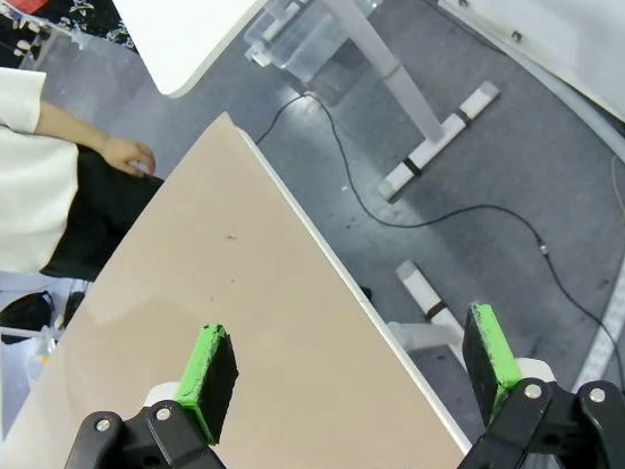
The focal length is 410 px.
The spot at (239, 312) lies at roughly 389 mm from the camera.
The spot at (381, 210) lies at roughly 1282 mm from the camera.
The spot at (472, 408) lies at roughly 1010 mm from the camera.
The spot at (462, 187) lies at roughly 1153 mm from the camera.
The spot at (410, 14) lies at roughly 1360 mm from the camera.
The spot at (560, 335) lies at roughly 919 mm from the camera.
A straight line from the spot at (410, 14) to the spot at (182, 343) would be 1420 mm long.
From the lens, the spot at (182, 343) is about 424 mm away.
